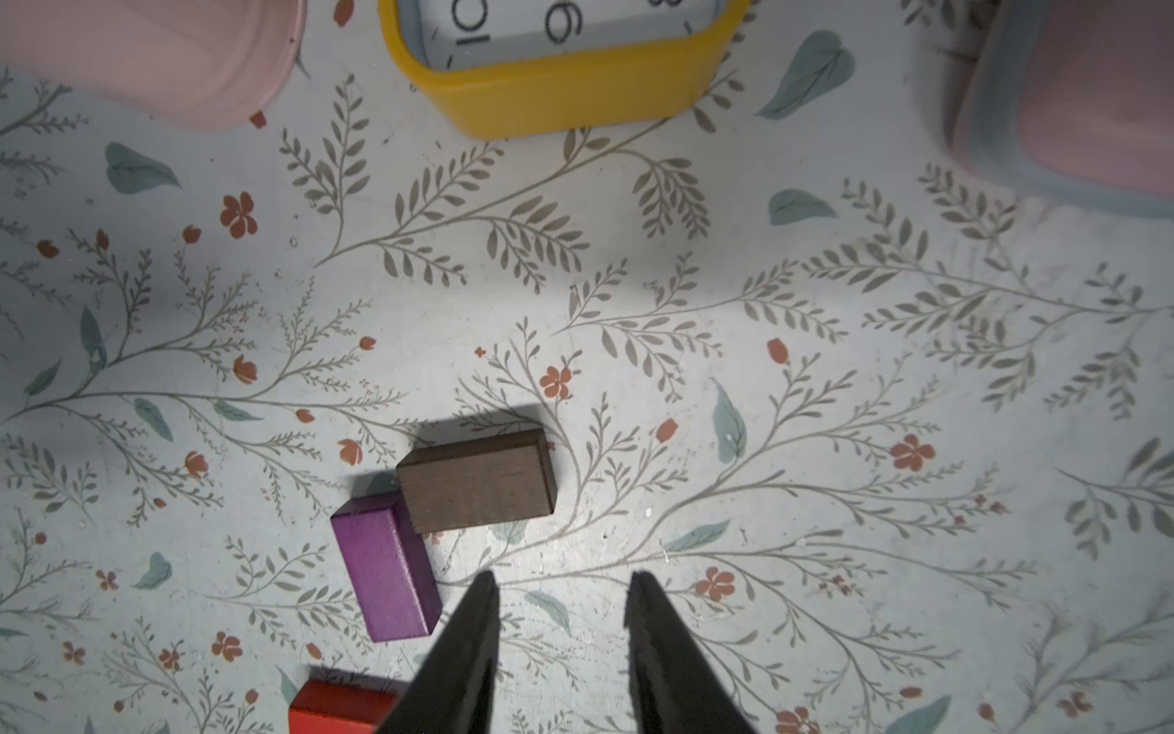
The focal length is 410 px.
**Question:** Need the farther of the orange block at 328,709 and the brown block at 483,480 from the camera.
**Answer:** The orange block is further.

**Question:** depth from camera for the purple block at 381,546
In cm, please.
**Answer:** Somewhere near 17.1 cm.

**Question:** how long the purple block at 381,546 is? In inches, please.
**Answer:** Looks like 2.4 in.

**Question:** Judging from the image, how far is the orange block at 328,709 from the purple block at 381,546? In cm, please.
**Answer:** Best guess: 9.4 cm.

